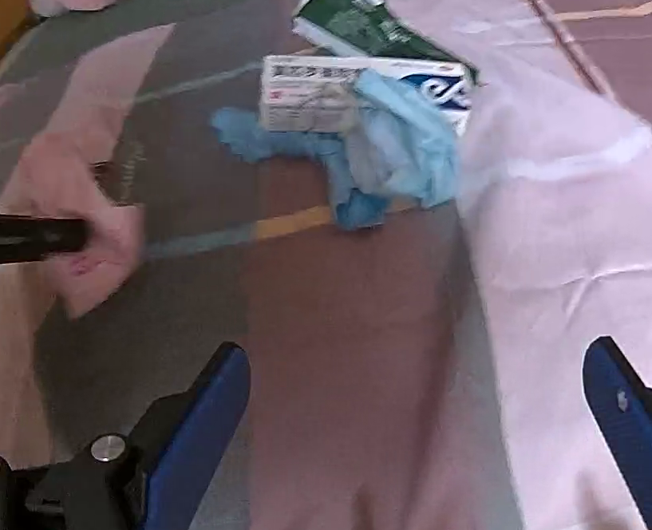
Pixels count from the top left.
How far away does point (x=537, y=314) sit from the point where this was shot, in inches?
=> 8.6
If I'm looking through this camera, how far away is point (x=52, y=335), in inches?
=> 11.4
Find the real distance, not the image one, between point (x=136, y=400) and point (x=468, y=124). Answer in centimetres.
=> 27.2
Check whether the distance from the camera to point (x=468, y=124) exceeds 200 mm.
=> yes
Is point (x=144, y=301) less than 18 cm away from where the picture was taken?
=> no
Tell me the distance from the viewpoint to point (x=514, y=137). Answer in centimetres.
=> 29.5
